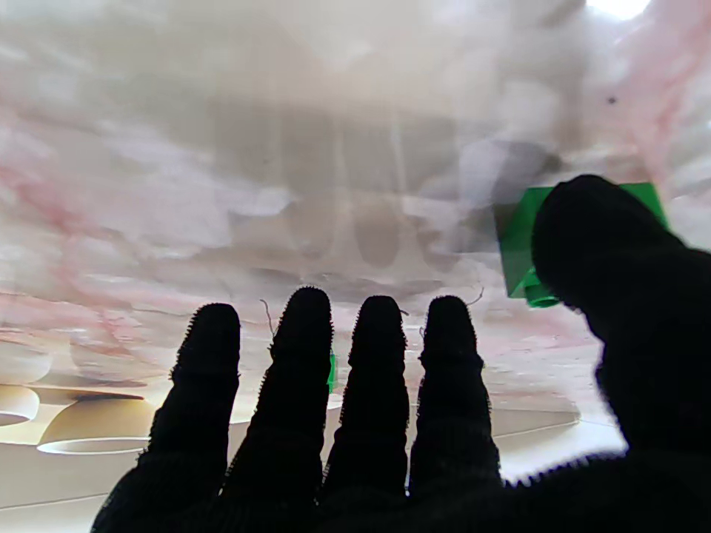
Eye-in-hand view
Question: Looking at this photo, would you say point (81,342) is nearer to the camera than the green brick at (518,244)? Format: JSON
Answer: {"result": false}

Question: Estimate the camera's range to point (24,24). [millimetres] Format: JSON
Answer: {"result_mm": 67}

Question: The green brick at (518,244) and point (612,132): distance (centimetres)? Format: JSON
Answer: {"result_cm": 4.0}

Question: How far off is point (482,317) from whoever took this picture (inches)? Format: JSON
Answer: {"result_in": 8.0}

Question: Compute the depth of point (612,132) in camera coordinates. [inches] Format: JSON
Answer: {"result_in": 3.4}

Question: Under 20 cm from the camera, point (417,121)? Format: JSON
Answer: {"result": true}

